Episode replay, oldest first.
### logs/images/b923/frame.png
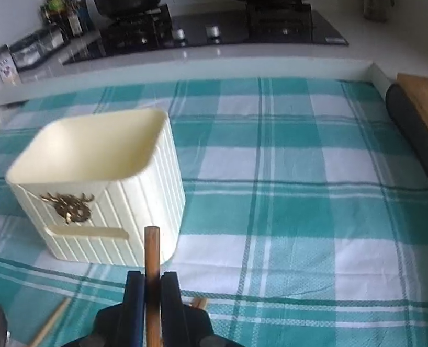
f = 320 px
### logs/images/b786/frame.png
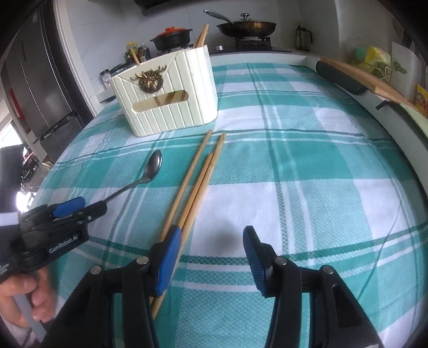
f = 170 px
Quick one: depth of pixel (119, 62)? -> It's roughly 74.0 centimeters from the lens.
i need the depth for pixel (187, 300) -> It's about 10.5 centimeters away.
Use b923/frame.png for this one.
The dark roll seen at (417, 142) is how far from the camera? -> The camera is 40.8 centimeters from the dark roll seen at (417, 142).
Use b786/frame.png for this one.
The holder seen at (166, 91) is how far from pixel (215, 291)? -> About 24.8 centimeters, straight-line.
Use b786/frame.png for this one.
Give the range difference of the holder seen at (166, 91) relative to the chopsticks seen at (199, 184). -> 3.3 centimeters behind.
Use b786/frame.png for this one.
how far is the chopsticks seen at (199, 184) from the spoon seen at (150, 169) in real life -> It's about 6.7 centimeters.
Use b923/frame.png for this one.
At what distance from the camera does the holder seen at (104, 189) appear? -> Its depth is about 26.1 centimeters.
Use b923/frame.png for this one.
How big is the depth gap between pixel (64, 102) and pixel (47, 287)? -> About 39.0 centimeters further away.
